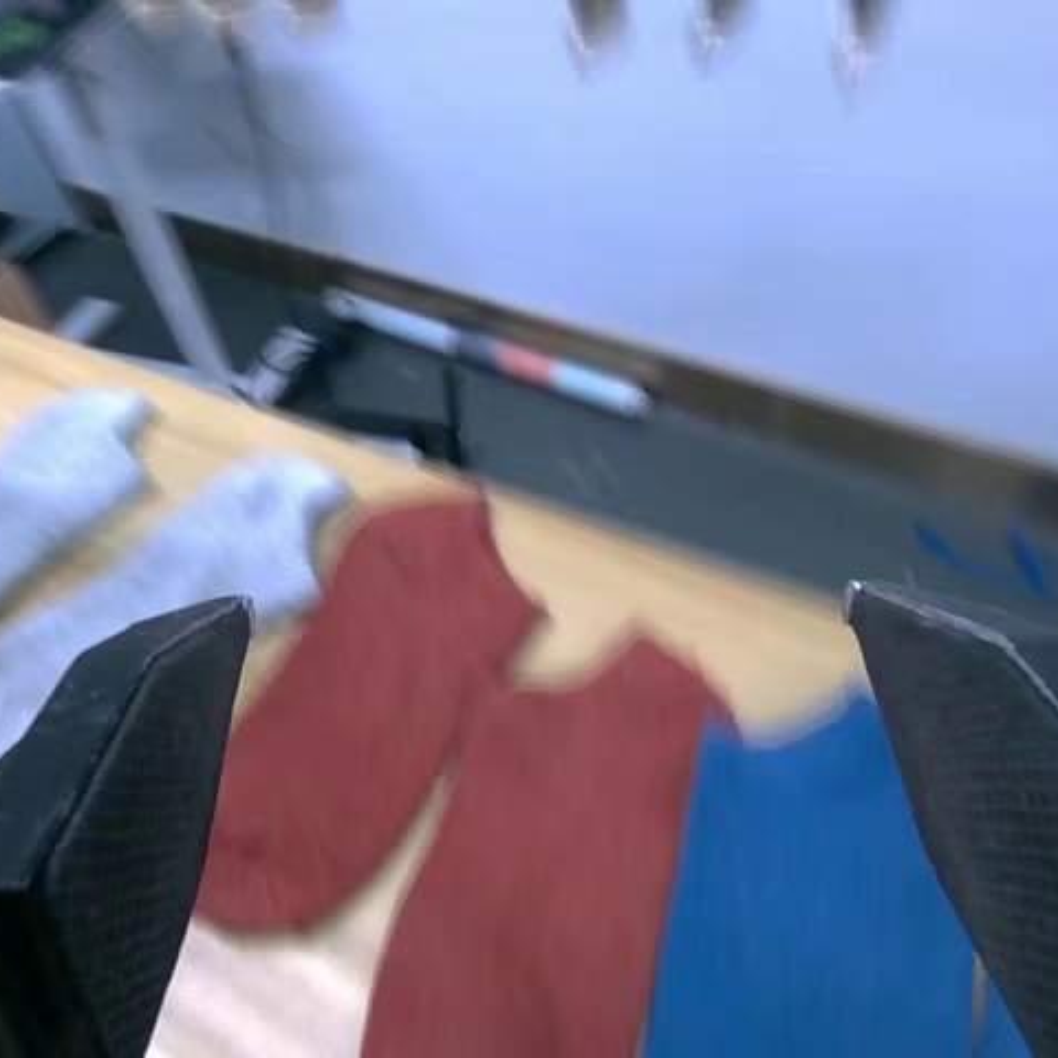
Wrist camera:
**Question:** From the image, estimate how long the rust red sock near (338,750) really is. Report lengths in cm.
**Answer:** 18.0

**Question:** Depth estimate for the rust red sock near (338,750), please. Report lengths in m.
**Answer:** 0.294

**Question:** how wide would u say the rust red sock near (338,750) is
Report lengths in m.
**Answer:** 0.070

